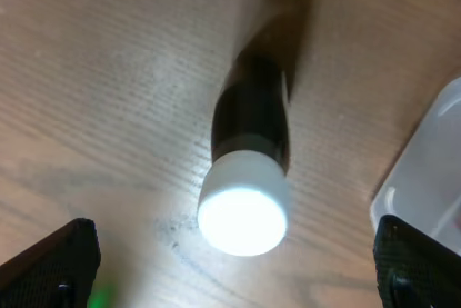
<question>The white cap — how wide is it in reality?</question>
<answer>3 cm</answer>
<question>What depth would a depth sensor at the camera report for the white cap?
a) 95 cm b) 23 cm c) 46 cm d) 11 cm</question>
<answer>d</answer>
